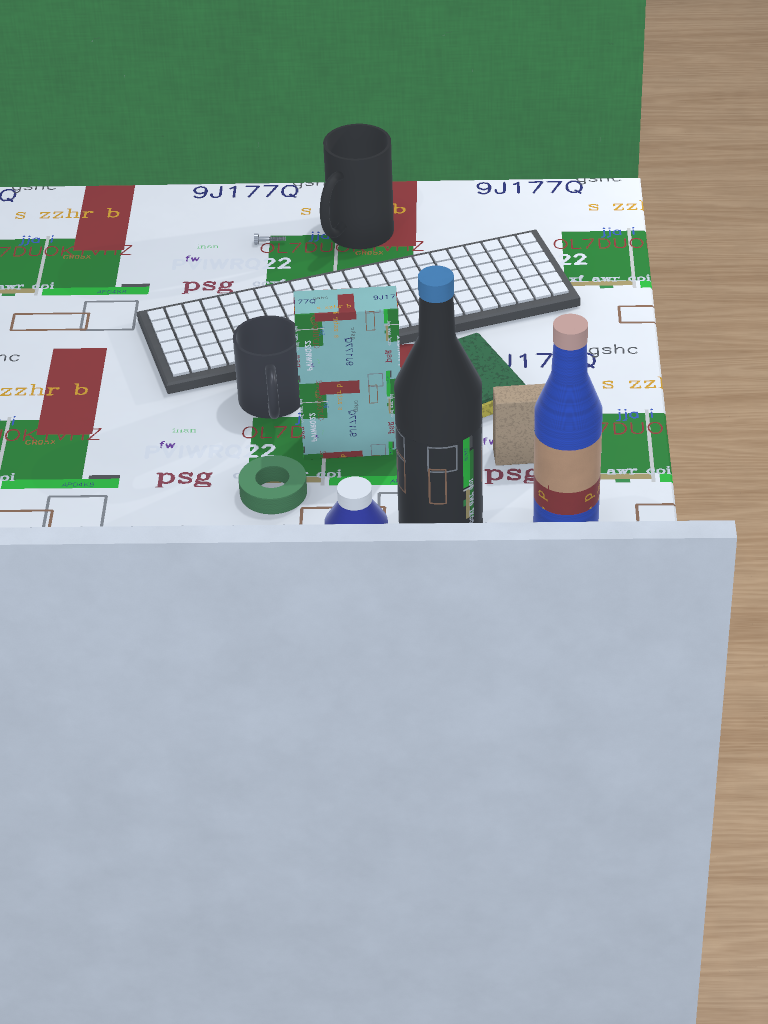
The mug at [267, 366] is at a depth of 2.4 meters.
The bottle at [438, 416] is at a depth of 2.1 meters.
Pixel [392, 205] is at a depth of 2.6 meters.
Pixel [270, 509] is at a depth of 2.3 meters.
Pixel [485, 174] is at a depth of 2.9 meters.
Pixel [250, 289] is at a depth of 2.5 meters.
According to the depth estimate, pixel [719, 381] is 3.6 meters from the camera.
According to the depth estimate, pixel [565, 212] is 2.7 meters from the camera.
